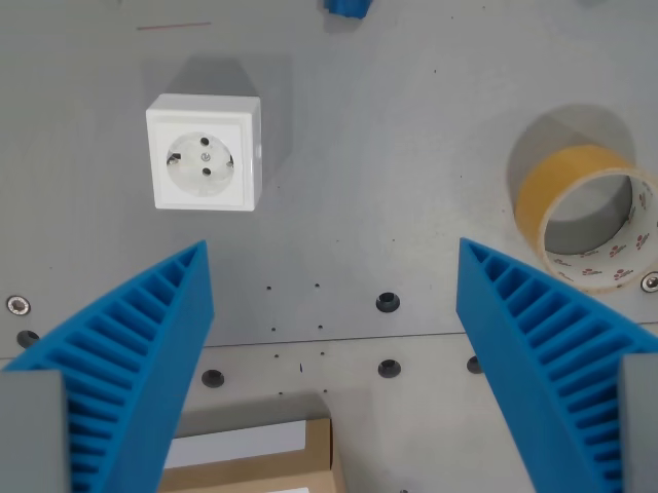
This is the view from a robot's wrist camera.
**Question:** Do you think the white wall socket seen at (203, 153) or point (325, 382) is closer to the camera?
A. the white wall socket seen at (203, 153)
B. point (325, 382)
**Answer:** A.

**Question:** Do you think point (220, 110) or point (497, 411) is closer to the camera?
A. point (497, 411)
B. point (220, 110)
**Answer:** B.

**Question:** Do you think point (418, 442) or point (197, 213) is closer to the camera?
A. point (197, 213)
B. point (418, 442)
**Answer:** A.

**Question:** If you measured straight from point (82, 232) to the grey table seen at (370, 154) with a ruler, what would you get?
A. 209 millimetres
B. 140 millimetres
**Answer:** A.

**Question:** From this vantage point, how far off is the grey table seen at (370, 154)?
A. 192 millimetres
B. 2031 millimetres
C. 925 millimetres
D. 422 millimetres
**Answer:** D.

**Question:** what depth is the cardboard box seen at (257, 461) at
A. 975 millimetres
B. 475 millimetres
C. 232 millimetres
D. 113 millimetres
**Answer:** B.

